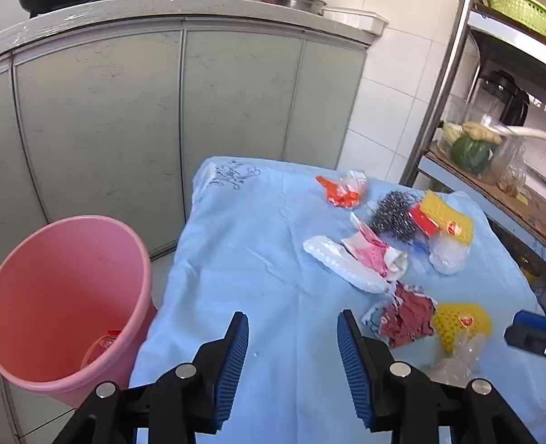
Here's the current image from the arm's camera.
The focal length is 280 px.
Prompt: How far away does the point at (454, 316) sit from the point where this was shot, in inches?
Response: 9.3

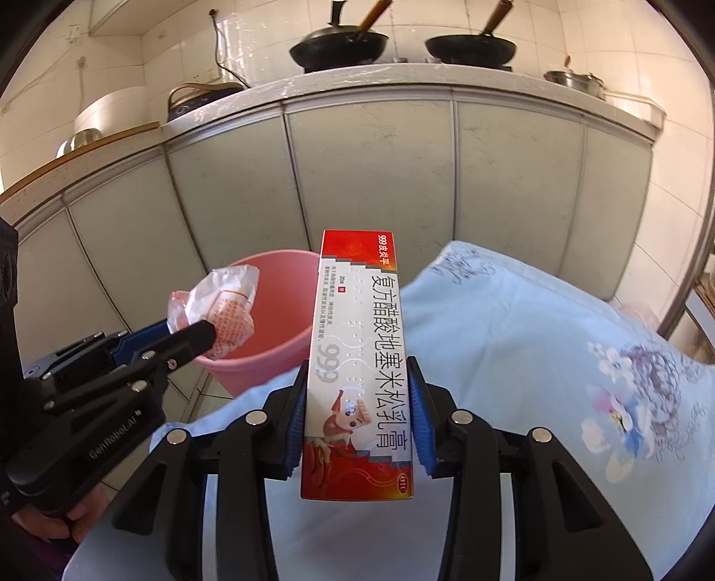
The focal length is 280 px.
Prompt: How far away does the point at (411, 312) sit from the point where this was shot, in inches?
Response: 11.0

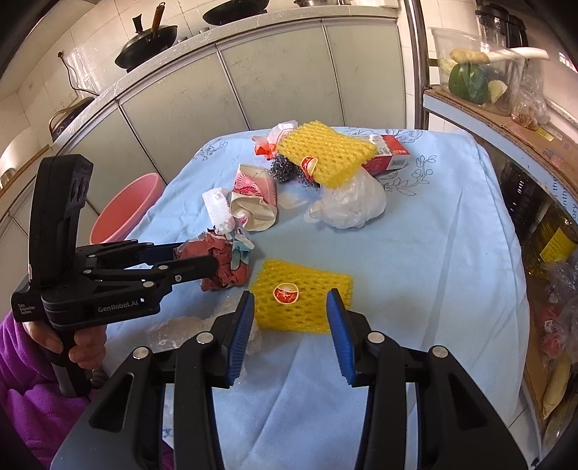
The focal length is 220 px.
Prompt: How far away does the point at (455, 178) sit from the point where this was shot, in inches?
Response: 8.2

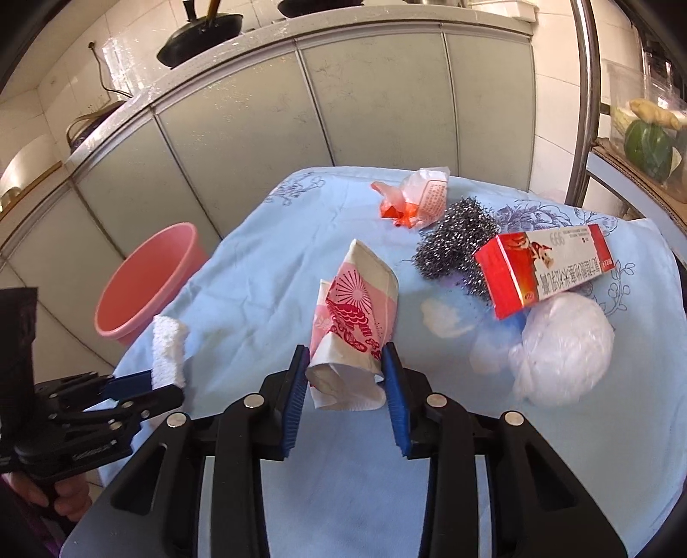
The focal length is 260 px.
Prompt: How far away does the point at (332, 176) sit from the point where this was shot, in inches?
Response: 12.2

